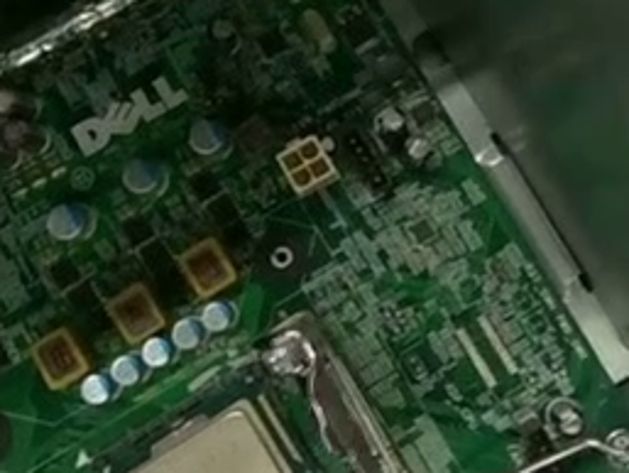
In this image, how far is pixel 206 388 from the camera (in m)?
0.22

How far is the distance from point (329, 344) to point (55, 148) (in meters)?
0.08

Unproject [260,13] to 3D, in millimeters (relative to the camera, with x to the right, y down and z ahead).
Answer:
(-13, -52, 226)

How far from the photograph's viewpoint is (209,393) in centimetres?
21.8

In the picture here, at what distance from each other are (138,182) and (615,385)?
0.382 feet

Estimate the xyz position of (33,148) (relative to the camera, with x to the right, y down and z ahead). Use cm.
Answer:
(-6.2, -2.0, 22.3)

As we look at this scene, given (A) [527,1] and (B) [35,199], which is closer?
(A) [527,1]

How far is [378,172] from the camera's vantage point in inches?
8.44

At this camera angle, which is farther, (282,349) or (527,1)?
(282,349)

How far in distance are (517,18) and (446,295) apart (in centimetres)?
7.8

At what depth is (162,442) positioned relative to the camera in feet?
0.71

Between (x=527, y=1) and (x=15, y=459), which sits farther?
(x=15, y=459)

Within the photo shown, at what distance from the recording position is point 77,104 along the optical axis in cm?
22.7

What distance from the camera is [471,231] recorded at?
222 millimetres

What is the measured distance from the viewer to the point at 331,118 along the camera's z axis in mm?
224

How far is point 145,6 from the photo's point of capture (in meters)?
0.23

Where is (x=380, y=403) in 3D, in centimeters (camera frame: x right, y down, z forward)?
(1.5, 3.7, 22.1)

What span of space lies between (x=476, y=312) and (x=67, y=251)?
0.09 m

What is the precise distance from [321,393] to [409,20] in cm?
9.0

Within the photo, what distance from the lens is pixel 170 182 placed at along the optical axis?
0.23m

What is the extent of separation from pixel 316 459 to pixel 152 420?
0.04m
